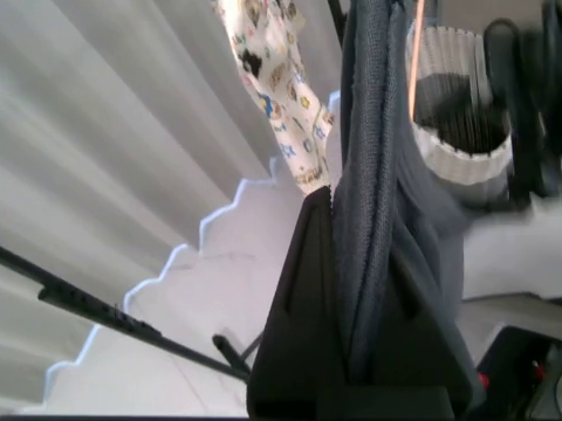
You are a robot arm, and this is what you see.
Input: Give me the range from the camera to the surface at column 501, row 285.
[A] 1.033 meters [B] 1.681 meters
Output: [A] 1.033 meters
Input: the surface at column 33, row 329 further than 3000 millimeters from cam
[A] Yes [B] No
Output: [B] No
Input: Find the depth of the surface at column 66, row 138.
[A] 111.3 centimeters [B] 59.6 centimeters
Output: [A] 111.3 centimeters
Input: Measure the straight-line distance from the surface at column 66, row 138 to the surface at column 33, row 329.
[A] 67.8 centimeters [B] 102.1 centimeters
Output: [A] 67.8 centimeters
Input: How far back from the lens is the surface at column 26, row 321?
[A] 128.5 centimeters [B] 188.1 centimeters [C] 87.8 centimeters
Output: [A] 128.5 centimeters
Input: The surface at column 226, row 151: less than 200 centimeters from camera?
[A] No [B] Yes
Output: [B] Yes
